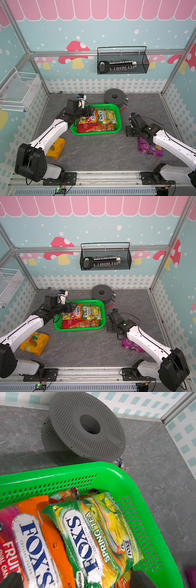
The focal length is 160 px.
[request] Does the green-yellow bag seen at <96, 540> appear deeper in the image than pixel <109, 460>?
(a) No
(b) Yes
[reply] a
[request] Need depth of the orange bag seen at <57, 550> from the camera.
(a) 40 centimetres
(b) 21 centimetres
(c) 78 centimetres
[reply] b
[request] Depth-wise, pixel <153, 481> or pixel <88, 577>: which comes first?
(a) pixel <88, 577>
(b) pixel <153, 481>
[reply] a
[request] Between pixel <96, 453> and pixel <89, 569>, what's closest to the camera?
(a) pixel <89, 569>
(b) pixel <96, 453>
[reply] a
